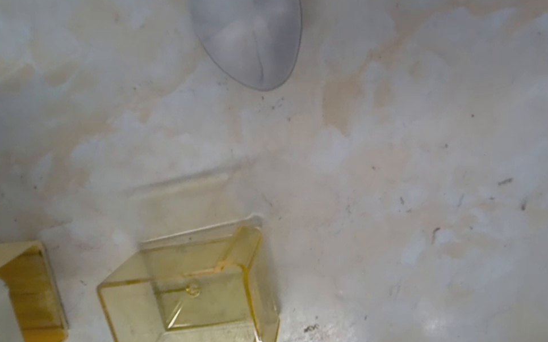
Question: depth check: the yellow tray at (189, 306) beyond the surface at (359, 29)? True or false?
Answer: true

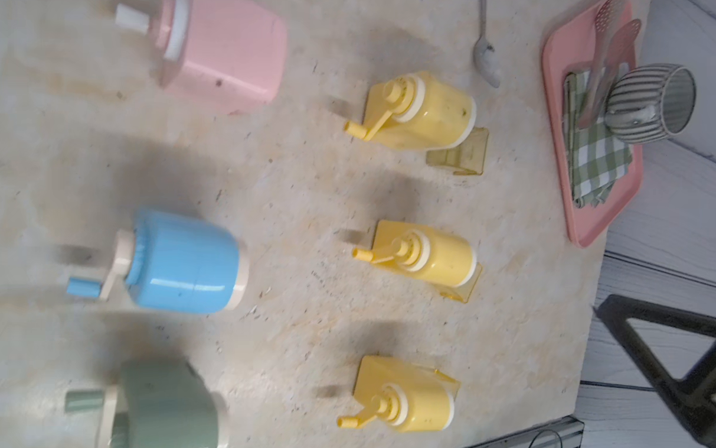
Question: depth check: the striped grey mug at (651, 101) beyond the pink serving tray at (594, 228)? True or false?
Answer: false

